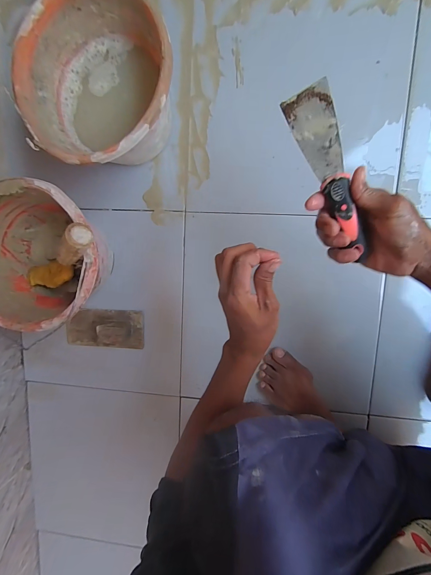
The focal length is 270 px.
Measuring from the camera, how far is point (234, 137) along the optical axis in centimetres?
52.4

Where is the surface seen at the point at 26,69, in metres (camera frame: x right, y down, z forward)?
(-0.280, -0.322, 0.401)

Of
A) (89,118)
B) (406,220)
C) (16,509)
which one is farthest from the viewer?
(16,509)

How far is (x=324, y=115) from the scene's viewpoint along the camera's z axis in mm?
282

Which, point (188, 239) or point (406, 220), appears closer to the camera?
point (406, 220)

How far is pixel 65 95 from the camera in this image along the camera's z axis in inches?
18.32

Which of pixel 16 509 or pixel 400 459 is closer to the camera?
pixel 400 459

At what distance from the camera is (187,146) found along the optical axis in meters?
0.532

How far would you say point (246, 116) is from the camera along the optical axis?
0.516m

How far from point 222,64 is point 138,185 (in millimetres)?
271

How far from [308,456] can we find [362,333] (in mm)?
430

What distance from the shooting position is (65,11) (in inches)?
15.67

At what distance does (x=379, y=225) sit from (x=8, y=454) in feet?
2.748

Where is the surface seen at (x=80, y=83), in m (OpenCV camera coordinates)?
(-0.229, -0.347, 0.462)

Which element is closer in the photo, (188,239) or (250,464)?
(250,464)

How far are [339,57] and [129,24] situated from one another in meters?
0.365

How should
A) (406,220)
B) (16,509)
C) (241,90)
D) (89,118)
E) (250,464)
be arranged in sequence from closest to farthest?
(250,464), (406,220), (89,118), (241,90), (16,509)

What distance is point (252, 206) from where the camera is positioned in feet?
1.830

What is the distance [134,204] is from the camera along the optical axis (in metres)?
0.558

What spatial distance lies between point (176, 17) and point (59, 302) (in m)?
0.579

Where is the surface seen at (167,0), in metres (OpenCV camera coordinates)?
(-0.087, -0.521, 0.493)

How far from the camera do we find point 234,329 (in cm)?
34.1

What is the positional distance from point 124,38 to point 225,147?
231 mm
